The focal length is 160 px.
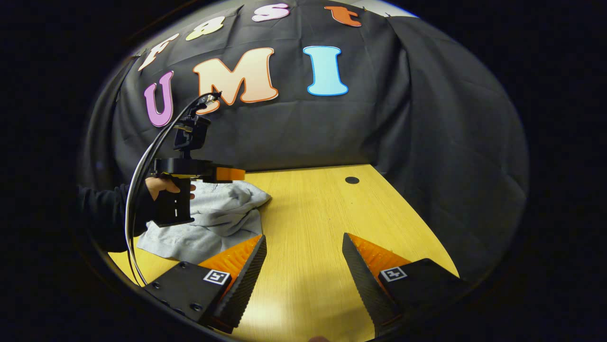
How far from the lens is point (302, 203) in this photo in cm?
46.2

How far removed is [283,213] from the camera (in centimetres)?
42.1

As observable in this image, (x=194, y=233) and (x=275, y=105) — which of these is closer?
(x=194, y=233)

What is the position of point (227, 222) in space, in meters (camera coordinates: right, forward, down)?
(-0.197, 0.342, 0.139)

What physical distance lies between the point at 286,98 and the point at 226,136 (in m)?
0.316

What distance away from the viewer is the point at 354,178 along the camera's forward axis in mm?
577

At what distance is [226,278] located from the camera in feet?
0.198

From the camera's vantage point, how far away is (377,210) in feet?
1.300

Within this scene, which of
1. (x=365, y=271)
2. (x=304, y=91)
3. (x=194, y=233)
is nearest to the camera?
(x=365, y=271)

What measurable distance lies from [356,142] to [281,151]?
1.081 feet

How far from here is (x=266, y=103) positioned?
0.542 metres

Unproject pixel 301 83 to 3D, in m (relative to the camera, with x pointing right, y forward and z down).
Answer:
(-0.008, 0.515, -0.416)

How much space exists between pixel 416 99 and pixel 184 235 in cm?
106.9

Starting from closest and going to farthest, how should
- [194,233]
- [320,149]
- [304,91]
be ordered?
[194,233], [304,91], [320,149]

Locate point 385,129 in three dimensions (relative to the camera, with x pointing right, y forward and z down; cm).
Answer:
(37.9, 60.3, -23.7)

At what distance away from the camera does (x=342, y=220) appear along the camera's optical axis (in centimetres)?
37.9

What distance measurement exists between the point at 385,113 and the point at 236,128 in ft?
2.181

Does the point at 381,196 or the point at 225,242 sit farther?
the point at 381,196

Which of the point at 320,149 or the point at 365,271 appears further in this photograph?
the point at 320,149

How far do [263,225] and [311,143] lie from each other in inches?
16.39

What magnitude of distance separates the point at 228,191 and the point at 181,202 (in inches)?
10.28

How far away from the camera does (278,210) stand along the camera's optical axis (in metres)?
0.433

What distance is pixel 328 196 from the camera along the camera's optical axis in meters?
0.482
